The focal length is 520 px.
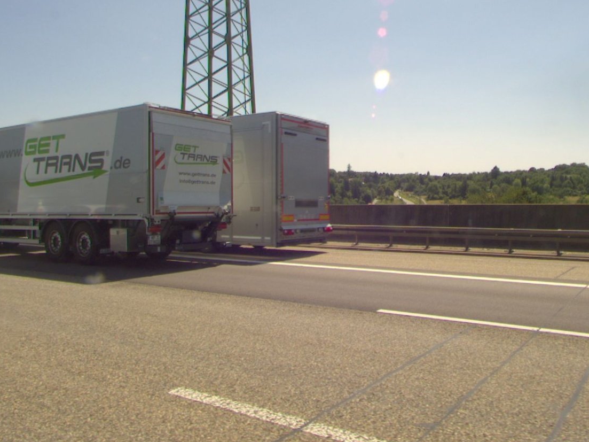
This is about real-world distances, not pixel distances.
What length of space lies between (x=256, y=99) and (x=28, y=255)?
45351mm

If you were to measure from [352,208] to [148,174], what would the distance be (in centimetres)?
883

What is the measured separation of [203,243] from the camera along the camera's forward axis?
13.3m

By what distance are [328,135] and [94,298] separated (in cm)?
911

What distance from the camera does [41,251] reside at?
17.8 meters

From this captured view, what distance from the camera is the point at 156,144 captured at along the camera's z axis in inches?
476

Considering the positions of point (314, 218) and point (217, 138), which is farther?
point (314, 218)

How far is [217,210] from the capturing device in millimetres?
13608

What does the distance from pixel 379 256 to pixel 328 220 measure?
1.98 meters

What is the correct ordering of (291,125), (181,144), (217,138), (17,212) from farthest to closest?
(17,212) → (291,125) → (217,138) → (181,144)

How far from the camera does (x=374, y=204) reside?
18.7 meters

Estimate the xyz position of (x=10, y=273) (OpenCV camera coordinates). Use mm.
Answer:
(-6202, 1099, 12488)

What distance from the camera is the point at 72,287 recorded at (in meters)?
10.2

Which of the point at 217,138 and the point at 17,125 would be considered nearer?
the point at 217,138

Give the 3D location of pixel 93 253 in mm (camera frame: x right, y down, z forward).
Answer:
(-4908, 741, 13679)

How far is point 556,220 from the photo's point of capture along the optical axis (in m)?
14.7

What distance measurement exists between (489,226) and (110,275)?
10.9m

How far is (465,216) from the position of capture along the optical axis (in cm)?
1642

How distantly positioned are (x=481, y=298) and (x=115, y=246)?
878 centimetres

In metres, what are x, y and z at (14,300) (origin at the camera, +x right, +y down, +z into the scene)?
(-4.43, 1.20, 9.07)

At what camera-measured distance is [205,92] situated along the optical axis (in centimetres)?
6023

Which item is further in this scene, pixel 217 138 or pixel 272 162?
pixel 272 162

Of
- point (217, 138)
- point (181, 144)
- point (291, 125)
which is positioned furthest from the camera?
point (291, 125)
